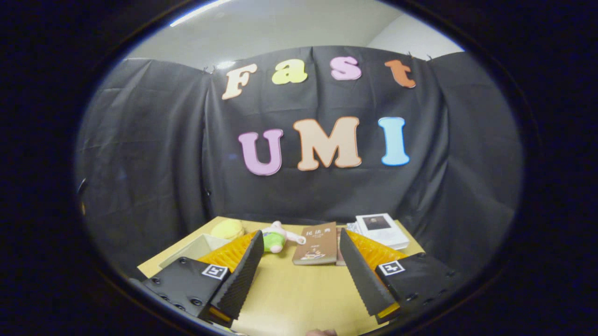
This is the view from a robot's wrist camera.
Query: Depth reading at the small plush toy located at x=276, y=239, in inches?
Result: 21.3 in
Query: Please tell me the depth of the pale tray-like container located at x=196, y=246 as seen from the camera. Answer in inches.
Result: 14.8 in
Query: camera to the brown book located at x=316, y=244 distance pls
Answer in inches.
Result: 21.4 in
